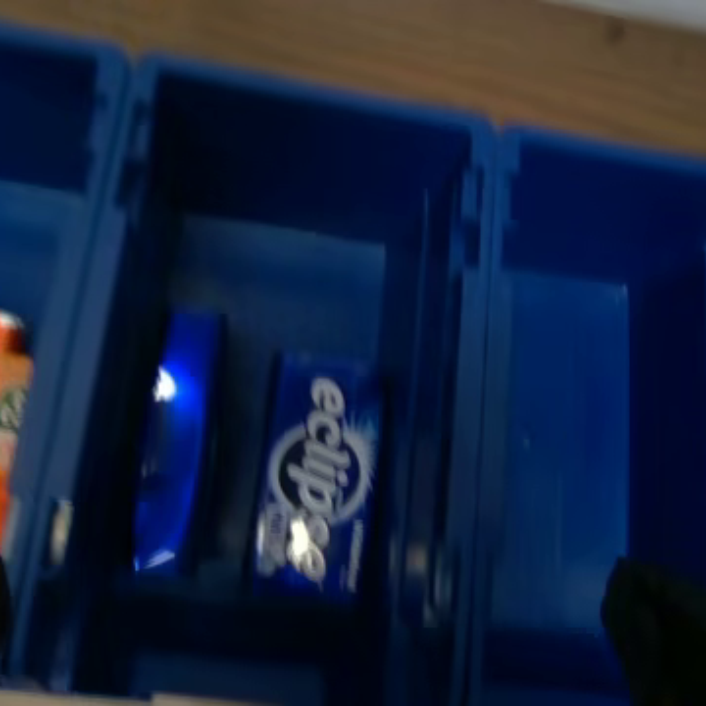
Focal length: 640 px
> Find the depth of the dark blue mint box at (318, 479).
20 centimeters
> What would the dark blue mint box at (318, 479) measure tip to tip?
7 centimeters
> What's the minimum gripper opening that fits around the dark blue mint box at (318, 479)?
4 centimeters
